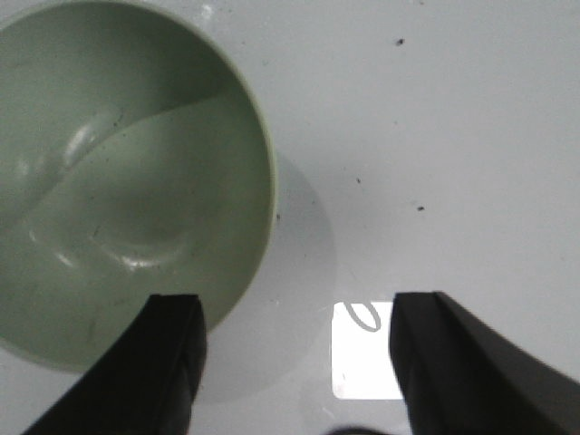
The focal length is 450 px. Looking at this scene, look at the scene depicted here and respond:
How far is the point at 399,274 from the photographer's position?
22.7 centimetres

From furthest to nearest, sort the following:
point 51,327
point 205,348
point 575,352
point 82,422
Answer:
point 575,352
point 51,327
point 205,348
point 82,422

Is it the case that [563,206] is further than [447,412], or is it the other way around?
[563,206]

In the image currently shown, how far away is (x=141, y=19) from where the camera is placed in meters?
0.178

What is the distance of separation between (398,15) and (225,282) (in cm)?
15.9

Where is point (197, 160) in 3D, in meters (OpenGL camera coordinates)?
(-0.045, 0.023, -0.224)

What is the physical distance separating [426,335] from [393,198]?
14.0cm

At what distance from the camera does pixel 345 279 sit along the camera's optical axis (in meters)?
0.228

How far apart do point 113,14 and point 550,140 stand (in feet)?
0.691

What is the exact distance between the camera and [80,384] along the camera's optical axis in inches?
3.09

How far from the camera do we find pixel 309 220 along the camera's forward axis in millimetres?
228

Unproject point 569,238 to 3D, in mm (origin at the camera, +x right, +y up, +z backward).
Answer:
(141, -16, -225)

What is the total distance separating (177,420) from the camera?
0.084m

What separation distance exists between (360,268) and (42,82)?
172 millimetres

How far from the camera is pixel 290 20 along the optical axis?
0.229m

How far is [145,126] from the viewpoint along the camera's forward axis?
0.229 meters

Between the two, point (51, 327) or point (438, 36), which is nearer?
point (51, 327)

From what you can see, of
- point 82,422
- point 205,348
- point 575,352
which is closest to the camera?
point 82,422

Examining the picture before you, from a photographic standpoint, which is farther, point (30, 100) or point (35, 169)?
point (35, 169)

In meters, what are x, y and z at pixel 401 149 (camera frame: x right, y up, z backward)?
(0.058, 0.029, -0.227)

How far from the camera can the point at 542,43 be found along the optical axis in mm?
227

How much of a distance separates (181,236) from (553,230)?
187mm

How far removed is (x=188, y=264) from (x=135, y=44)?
0.105m
